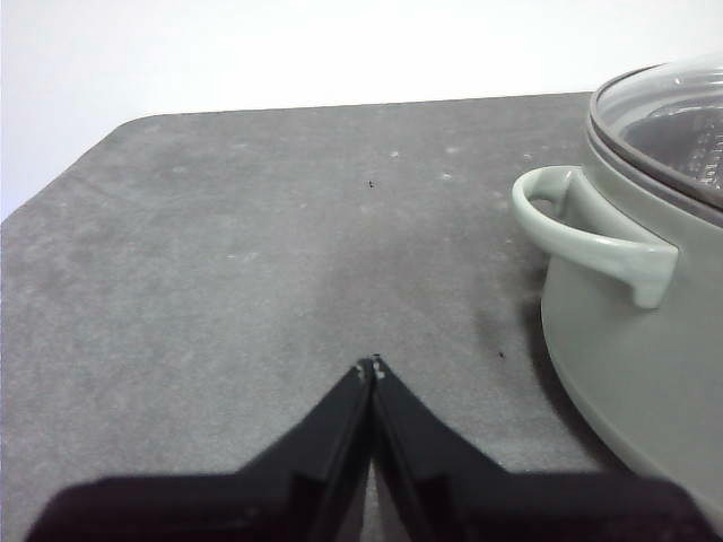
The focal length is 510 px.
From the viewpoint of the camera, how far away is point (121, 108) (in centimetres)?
74.2

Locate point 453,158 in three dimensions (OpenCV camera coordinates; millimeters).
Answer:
(91, -123, 557)

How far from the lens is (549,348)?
268mm

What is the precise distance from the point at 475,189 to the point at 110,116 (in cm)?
56.0

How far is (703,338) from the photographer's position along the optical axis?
167 mm

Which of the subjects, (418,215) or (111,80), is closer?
(418,215)

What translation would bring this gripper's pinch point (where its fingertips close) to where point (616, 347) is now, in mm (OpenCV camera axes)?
(98, 3, 72)

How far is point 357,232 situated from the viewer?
17.00 inches

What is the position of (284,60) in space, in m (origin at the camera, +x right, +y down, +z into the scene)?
(-0.119, -0.293, 0.713)

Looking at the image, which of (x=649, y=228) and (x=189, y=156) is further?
(x=189, y=156)

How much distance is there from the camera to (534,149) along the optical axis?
1.855ft

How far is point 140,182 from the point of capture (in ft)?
1.78

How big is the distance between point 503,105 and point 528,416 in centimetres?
54.5

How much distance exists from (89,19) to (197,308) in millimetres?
549

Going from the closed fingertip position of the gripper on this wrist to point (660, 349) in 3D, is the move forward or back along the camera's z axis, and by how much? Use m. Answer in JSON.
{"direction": "forward", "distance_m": 0.051}

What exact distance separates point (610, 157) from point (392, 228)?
9.71 inches

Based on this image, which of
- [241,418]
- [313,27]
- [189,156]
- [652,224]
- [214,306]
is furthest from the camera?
[313,27]

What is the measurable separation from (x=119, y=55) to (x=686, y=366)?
30.29 inches

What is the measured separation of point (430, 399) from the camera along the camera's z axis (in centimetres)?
27.7

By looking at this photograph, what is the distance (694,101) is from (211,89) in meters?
0.63

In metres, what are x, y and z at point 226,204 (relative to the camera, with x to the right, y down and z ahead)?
(-0.136, -0.064, 0.487)

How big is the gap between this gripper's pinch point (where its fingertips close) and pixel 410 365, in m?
0.17

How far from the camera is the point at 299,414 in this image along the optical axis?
0.27m

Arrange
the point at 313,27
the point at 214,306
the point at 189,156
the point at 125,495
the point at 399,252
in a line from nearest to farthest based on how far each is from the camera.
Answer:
the point at 125,495 → the point at 214,306 → the point at 399,252 → the point at 189,156 → the point at 313,27

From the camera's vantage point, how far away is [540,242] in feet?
0.62

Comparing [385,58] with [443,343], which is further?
[385,58]

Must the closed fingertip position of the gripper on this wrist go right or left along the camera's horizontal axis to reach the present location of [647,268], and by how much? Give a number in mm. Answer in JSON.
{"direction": "right", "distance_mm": 92}
